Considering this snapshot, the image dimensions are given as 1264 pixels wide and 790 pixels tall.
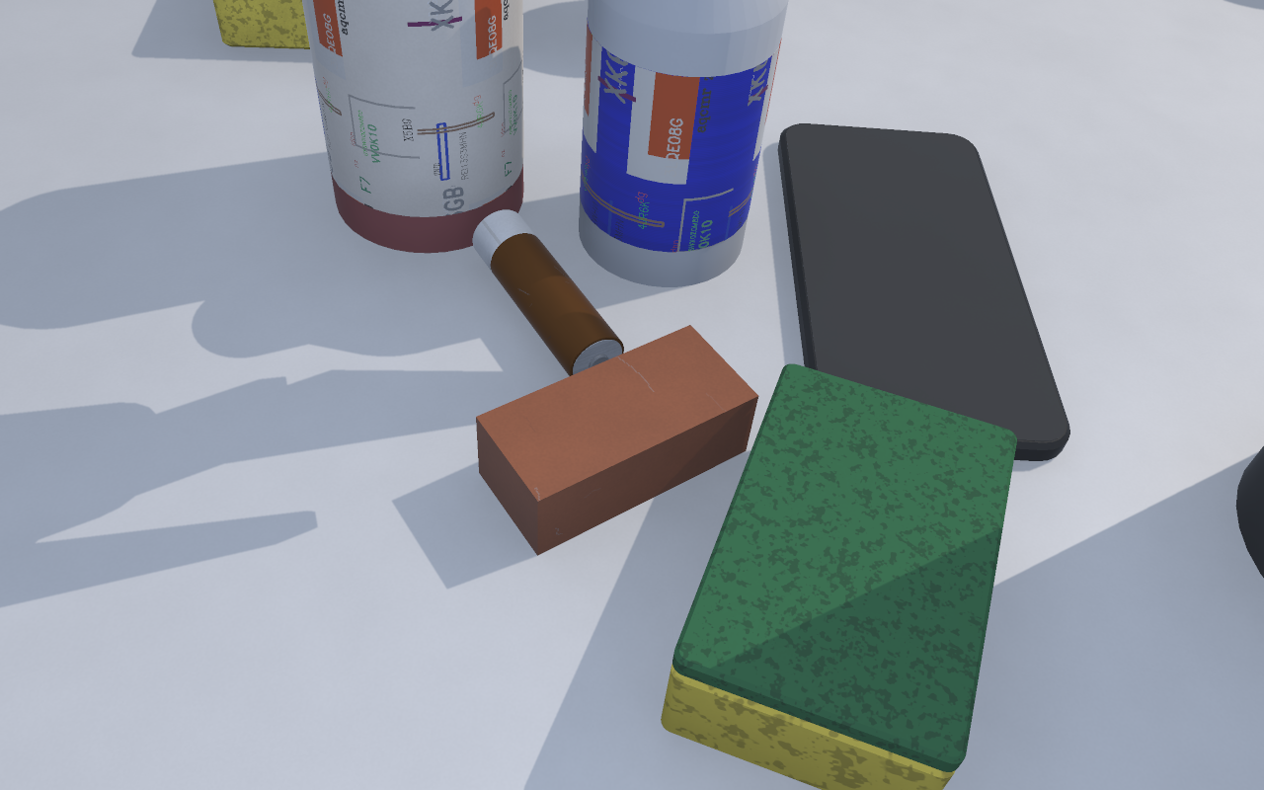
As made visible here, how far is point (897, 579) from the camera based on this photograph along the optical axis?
241mm

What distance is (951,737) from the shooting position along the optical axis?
0.217 metres

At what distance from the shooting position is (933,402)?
0.314 meters

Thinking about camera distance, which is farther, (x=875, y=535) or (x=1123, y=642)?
(x=1123, y=642)

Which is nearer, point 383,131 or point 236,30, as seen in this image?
point 383,131

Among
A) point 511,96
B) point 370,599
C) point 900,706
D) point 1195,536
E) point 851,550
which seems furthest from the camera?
point 511,96

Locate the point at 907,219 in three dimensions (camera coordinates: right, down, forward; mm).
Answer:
(94, -60, 371)

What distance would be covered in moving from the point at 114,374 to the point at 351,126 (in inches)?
3.92

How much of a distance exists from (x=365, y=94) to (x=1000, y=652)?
0.757 feet

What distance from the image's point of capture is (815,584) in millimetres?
239

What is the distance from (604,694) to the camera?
25.5 centimetres

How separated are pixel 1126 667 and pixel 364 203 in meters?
0.256

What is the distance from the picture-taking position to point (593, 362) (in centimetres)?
31.2

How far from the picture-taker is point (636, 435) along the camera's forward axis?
27.8 cm

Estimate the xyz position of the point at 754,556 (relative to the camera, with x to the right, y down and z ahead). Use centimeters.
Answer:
(2.8, 3.6, 24.3)

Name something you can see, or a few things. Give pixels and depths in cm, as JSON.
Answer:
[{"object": "sponge", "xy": [847, 591], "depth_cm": 23.8}, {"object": "block", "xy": [613, 436], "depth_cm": 27.7}]

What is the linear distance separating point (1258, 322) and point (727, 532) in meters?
0.226

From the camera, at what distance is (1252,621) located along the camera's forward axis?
0.281 metres
